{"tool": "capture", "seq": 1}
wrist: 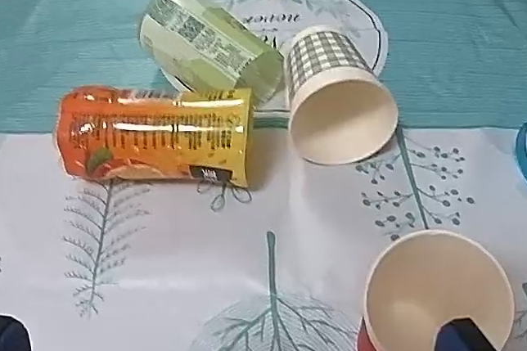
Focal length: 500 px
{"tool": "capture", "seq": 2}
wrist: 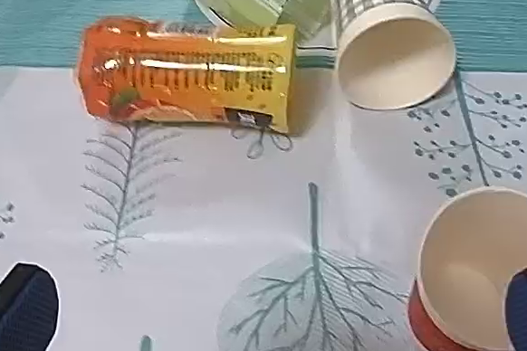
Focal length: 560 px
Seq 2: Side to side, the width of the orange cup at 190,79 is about 0.052 meters.
